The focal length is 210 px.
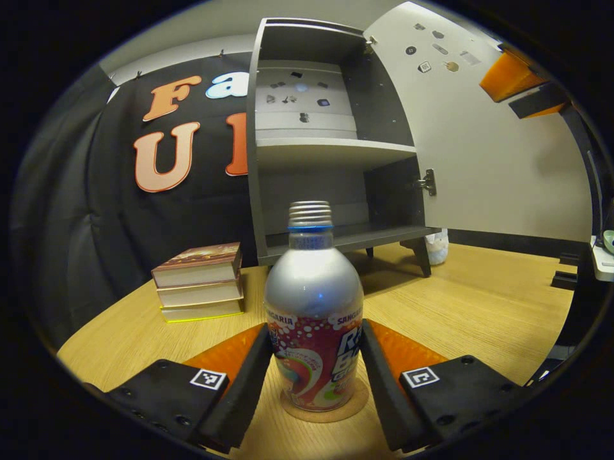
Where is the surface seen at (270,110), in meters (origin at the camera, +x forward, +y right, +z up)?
(0.542, -0.118, 0.431)

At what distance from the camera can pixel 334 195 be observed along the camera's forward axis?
0.593m

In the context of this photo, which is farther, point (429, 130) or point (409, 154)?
point (409, 154)

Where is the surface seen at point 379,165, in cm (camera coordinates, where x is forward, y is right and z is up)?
(48.9, 18.9, 19.5)

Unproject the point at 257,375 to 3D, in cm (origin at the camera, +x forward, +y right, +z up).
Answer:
(8.3, -2.8, -9.0)

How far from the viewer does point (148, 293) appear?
17.54 inches

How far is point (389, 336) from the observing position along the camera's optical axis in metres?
0.103

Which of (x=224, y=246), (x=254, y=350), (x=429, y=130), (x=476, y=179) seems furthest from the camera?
(x=224, y=246)

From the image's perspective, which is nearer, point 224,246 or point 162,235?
point 224,246

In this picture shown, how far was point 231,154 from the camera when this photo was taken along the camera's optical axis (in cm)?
65.8

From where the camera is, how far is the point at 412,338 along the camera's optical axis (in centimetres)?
22.5

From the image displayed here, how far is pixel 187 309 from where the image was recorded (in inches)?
12.66

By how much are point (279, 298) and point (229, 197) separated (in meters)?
0.650

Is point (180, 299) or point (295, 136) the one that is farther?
point (295, 136)

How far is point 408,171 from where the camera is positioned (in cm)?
41.4

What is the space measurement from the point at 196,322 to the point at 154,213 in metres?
0.549

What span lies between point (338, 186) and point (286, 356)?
554 millimetres

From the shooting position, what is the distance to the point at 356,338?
4.27 inches

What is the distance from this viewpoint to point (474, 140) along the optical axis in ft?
0.747

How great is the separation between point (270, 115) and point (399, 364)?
69.0 cm

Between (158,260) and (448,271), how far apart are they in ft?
3.200

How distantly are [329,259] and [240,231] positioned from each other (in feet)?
2.077

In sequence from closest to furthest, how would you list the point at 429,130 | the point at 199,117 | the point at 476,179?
the point at 476,179 < the point at 429,130 < the point at 199,117
